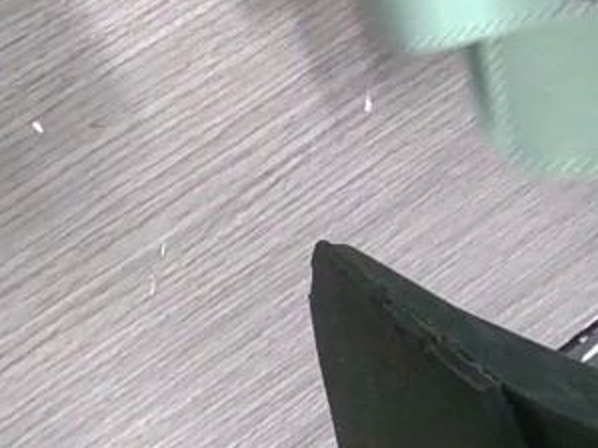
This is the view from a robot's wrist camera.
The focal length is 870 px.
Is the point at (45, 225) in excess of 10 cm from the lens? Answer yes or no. Yes
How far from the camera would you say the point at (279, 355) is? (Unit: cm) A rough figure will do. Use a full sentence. The distance between the lens and the point at (279, 355) is 26 cm.
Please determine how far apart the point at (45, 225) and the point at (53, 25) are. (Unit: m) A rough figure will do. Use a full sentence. The vector from the point at (45, 225) to the point at (53, 25) has a length of 0.05 m.
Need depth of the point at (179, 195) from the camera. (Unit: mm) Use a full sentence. Measured from the camera, the point at (179, 195) is 225 mm away.
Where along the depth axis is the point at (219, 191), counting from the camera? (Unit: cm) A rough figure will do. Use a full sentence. Looking through the camera, the point at (219, 191) is about 23 cm away.
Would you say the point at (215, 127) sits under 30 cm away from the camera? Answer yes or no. Yes
